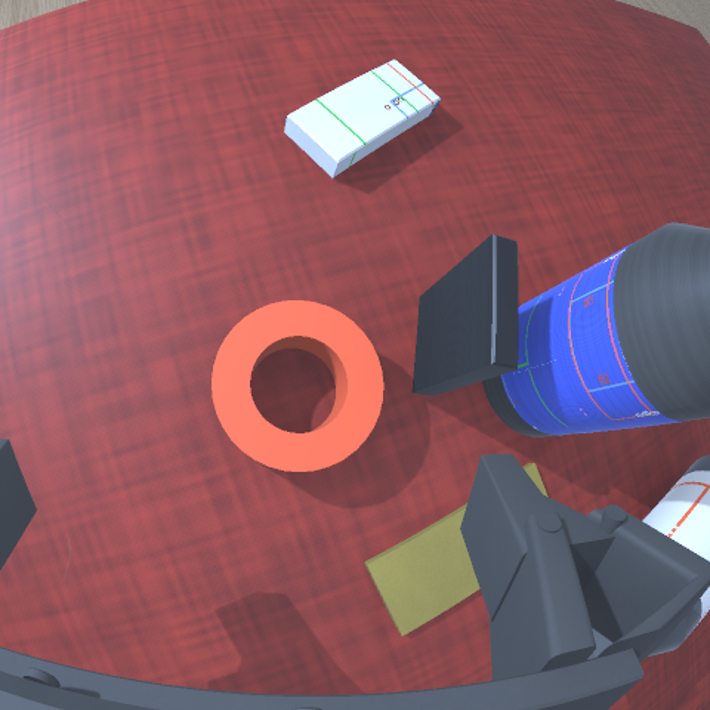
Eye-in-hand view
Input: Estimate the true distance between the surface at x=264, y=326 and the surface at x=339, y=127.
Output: 0.095 m
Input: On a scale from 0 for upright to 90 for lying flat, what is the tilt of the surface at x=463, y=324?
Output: 0°
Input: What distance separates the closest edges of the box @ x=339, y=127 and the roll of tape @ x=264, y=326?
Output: 0.063 m
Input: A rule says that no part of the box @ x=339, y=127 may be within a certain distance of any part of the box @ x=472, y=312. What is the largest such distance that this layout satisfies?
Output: 0.062 m
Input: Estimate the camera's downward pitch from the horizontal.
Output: 72°
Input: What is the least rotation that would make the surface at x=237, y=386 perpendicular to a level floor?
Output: 90°
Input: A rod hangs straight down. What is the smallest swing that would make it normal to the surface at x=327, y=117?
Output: 0°
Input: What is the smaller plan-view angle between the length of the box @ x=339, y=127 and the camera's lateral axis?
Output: 44°
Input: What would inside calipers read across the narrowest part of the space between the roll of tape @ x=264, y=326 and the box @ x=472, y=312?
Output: 0.017 m
